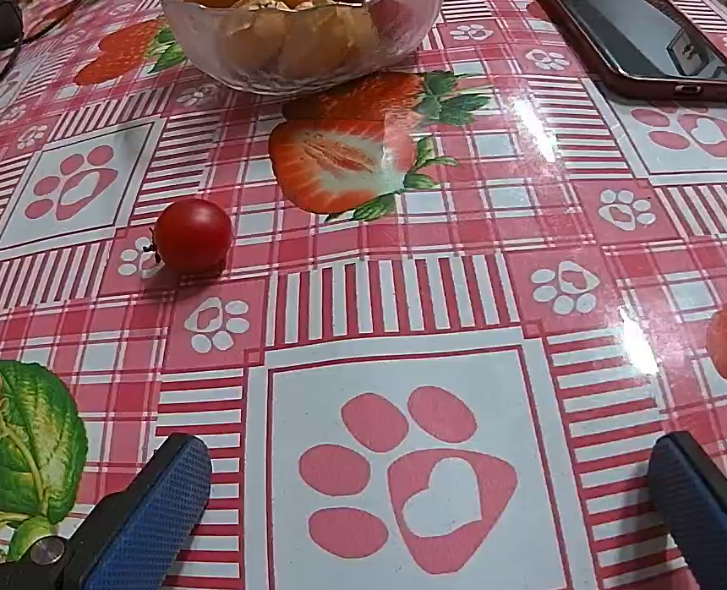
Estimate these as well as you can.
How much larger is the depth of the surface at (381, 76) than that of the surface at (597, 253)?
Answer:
0.062 meters.
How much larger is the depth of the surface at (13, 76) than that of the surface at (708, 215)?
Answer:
0.130 meters.
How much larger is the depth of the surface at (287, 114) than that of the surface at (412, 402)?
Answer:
0.074 meters.
